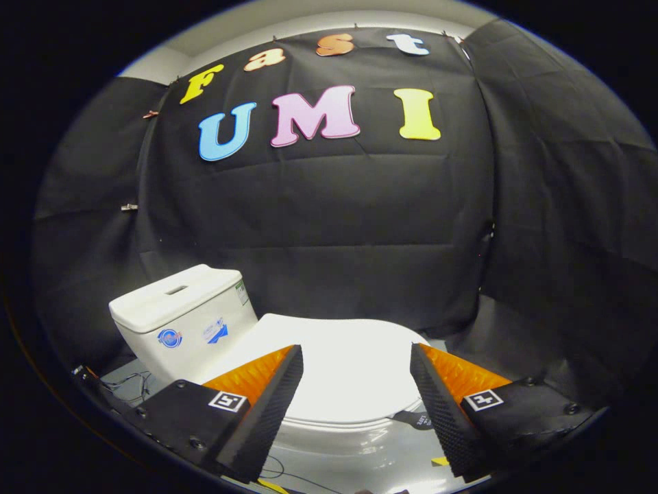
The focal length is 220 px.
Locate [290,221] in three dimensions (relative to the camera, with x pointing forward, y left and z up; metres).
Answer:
(0.916, 0.162, 0.123)

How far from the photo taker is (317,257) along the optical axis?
3.068ft

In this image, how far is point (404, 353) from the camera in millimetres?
441

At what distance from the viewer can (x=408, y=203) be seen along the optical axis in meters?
0.815

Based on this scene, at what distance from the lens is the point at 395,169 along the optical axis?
79.1 cm

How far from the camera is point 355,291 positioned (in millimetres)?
947

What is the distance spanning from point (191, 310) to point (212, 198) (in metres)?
0.737

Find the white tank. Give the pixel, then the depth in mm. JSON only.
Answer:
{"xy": [179, 319], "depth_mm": 371}

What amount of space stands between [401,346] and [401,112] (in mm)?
971

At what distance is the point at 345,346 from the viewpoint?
51.2cm

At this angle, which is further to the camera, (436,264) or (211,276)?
(436,264)

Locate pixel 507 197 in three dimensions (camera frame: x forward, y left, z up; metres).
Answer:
(0.644, -0.699, 0.237)

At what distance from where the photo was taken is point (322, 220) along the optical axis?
0.892 metres

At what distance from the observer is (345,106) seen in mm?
757

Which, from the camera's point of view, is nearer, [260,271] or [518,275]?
[518,275]

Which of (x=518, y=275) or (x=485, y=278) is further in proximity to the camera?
(x=485, y=278)

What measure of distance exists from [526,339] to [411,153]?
39.42 inches

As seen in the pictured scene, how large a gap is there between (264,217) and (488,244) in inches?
39.79
